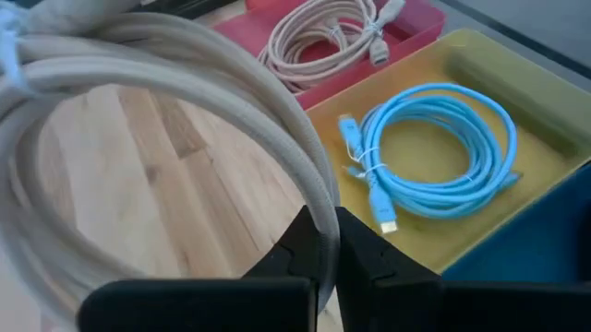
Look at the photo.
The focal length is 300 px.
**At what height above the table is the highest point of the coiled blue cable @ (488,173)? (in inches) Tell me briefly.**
Its top is 2.2 inches up.

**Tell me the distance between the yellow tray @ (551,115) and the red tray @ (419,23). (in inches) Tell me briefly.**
Estimated: 7.8 inches.

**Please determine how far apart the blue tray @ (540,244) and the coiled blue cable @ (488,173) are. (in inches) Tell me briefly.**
They're about 3.1 inches apart.

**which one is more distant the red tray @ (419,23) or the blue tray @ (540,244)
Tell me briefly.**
the red tray

